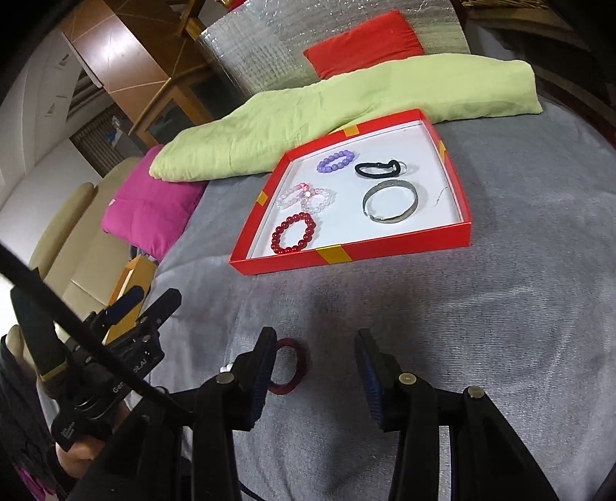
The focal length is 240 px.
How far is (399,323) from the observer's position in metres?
0.170

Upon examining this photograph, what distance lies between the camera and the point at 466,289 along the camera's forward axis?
0.155 meters

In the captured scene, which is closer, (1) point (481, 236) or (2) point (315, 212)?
(1) point (481, 236)

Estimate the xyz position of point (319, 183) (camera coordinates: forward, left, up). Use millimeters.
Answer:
(327, -10, 128)

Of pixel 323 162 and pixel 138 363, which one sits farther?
pixel 323 162

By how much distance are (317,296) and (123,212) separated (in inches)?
26.14

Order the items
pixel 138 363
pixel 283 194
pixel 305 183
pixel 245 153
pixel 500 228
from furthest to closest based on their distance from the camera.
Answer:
pixel 245 153, pixel 283 194, pixel 305 183, pixel 500 228, pixel 138 363

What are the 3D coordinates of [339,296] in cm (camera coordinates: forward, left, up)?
(21.2, -2.4, -2.2)

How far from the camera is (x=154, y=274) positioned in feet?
1.612

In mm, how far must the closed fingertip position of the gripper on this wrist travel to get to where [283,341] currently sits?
92

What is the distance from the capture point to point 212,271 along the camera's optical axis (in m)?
0.350

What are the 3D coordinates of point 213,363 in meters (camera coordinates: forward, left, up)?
(0.240, 0.113, -0.105)

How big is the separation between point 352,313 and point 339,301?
1.9 centimetres

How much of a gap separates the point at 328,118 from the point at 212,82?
2.751 ft

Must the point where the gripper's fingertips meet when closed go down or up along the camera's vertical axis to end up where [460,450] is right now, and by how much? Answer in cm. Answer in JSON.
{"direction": "down", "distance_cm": 2.1}

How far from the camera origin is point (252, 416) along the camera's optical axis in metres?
0.063

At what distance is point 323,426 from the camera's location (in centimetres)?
15.2

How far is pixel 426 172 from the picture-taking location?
239 millimetres

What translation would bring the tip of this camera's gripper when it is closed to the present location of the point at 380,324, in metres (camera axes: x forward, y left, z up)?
(0.048, -0.052, -0.005)

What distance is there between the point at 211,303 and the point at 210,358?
0.276ft

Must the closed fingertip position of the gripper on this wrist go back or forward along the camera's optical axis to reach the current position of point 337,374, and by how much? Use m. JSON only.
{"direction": "forward", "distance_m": 0.042}

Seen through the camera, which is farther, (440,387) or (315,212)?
(315,212)

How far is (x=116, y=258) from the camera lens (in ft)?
1.939

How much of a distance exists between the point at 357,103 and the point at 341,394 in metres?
0.423

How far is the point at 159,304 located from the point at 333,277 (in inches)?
6.37

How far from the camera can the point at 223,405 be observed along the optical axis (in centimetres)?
6.2

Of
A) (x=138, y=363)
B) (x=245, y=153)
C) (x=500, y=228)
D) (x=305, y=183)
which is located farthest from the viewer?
(x=245, y=153)
